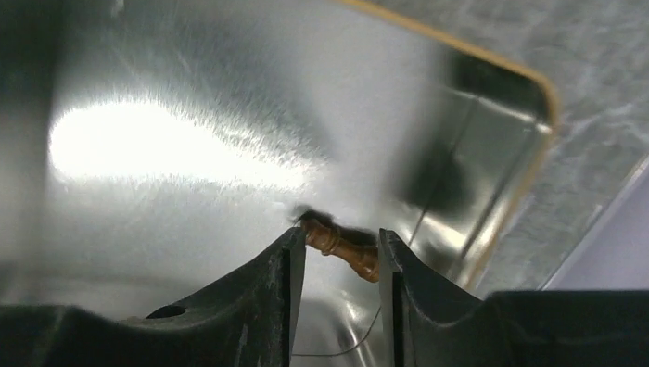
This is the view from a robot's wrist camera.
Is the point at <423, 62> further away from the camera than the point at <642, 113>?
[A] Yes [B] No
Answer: B
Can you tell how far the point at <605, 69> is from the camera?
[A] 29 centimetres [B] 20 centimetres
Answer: B
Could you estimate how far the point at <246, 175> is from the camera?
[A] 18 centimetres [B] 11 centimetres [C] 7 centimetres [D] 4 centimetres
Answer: A
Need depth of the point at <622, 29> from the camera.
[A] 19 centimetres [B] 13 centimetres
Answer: A
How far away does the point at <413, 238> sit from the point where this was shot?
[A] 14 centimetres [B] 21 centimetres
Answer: B
